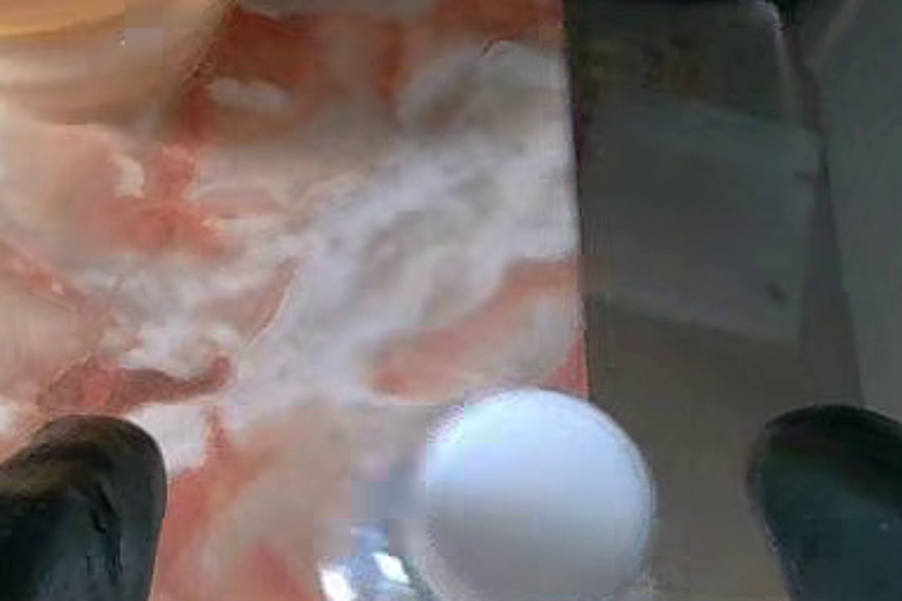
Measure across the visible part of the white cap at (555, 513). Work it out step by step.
Actual size: about 2.8 cm
Edge pixels: (417, 500), (651, 523)
Size in the image = sqrt((651 - 417)^2 + (523 - 500)^2) = 235 px
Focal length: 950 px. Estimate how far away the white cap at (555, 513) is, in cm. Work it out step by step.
Distance = focal length * actual size / size in the image = 950 * 2.8 / 235 = 11.3 cm
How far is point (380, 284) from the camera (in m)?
0.270
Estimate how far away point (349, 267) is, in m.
0.272
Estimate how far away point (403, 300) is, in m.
0.269
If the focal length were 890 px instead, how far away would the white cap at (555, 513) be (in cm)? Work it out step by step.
Distance = focal length * actual size / size in the image = 890 * 2.8 / 235 = 10.6 cm
